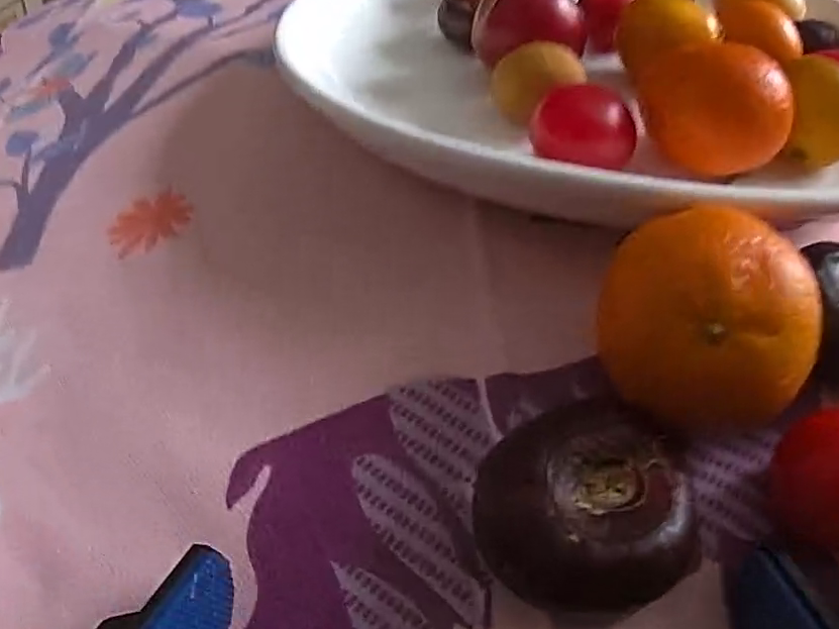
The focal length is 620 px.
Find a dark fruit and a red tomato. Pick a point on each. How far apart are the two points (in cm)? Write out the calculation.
Dark fruit: pixel (585, 505), depth ≈ 10.5 cm
Red tomato: pixel (837, 473), depth ≈ 10.4 cm
Gap across the image ≈ 5.0 cm
Depth gap = 10.5 - 10.4 = 0.1 cm
Straight-line distance = √(gap across the image² + depth gap²) = √(5.0² + 0.1²) = 5.0 cm
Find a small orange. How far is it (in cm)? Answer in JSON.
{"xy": [708, 322], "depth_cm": 10.5}
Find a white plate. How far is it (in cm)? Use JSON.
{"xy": [360, 48], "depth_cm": 21.6}
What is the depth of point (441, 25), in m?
0.22
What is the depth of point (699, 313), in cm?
10.5
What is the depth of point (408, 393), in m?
0.14
